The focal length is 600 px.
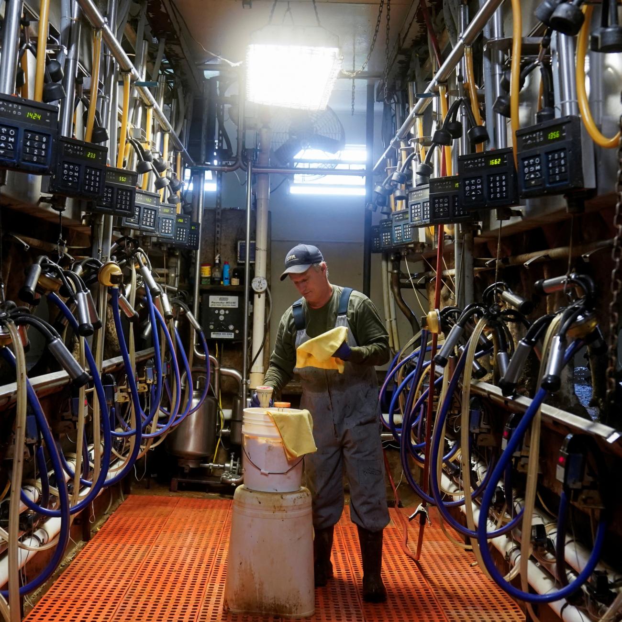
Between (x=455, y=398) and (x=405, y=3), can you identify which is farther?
(x=405, y=3)

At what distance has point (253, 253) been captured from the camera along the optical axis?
6.07 meters

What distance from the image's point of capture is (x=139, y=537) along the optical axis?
3.66 m

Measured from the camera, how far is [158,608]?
2.68 meters

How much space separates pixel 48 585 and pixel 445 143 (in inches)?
118

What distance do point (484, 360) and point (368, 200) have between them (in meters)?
2.61

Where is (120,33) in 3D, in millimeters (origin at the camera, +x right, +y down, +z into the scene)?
(-1197, -1744, 3781)

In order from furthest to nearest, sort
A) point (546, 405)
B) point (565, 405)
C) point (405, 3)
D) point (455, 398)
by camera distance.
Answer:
1. point (405, 3)
2. point (455, 398)
3. point (565, 405)
4. point (546, 405)

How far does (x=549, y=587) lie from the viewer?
2.29 meters

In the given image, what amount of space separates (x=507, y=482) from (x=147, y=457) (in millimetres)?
3681

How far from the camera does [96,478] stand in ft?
8.86

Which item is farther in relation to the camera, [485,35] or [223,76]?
[223,76]

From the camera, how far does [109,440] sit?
270cm

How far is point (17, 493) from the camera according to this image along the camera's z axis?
6.14ft

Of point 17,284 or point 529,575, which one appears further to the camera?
point 17,284

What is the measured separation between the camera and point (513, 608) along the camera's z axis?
2756mm

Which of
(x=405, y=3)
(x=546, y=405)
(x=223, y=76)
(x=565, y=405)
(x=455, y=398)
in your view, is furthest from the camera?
(x=223, y=76)

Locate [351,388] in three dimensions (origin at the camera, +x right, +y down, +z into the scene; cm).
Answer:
(20, 37, 292)

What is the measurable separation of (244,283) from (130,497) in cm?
220

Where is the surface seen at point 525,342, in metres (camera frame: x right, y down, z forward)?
(0.72, 0.11, 2.02)

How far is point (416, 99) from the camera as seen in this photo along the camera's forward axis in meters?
4.99

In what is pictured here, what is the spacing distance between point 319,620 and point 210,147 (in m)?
4.89

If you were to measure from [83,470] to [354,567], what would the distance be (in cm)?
149
